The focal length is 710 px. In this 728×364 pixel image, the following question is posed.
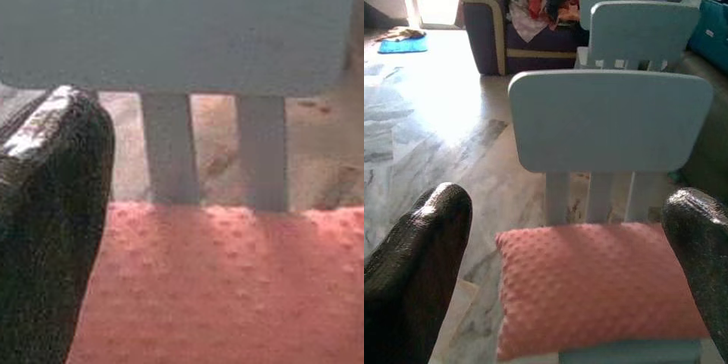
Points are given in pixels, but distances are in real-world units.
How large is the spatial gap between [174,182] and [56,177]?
2.083 ft

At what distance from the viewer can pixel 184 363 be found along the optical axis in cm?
56.4

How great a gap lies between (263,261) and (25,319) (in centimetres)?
54.3

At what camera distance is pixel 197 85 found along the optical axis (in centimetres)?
64.9

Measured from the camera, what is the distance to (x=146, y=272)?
2.040 feet

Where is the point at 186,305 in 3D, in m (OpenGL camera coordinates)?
(0.006, -0.097, -0.591)

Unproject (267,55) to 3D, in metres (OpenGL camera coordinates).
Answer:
(0.075, 0.111, -0.617)

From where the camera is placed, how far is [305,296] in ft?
1.91

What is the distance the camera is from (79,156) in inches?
3.51

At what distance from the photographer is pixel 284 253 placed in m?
0.61

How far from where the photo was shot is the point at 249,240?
2.071 ft

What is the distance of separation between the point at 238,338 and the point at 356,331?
9.2 cm

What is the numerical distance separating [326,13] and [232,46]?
89 millimetres

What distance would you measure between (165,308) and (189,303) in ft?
0.06

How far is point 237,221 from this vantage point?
0.66 metres

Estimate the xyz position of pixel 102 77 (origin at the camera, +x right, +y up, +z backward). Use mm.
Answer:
(-72, 97, -668)

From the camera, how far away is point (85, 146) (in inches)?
3.59
